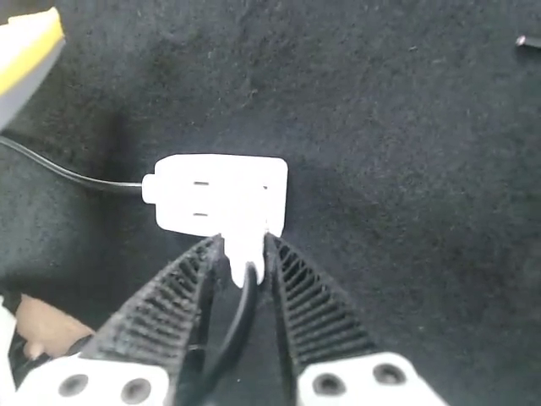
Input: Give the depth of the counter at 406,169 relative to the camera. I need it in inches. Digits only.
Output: 5.6
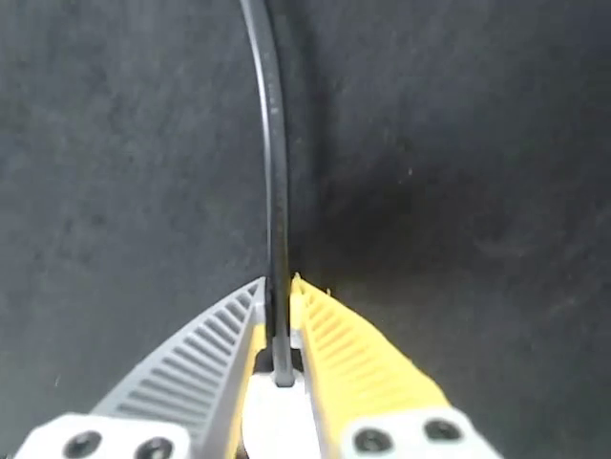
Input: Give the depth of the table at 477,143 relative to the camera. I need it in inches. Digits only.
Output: 4.1
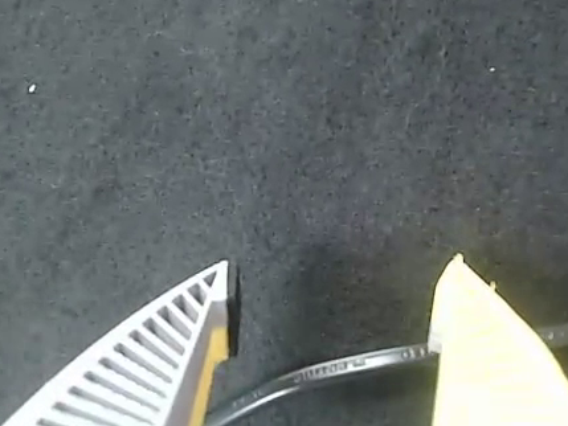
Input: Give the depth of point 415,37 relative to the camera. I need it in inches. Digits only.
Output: 5.6
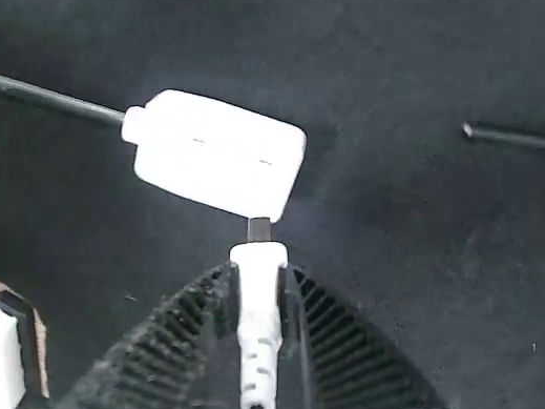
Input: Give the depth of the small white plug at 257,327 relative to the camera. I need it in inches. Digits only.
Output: 4.7
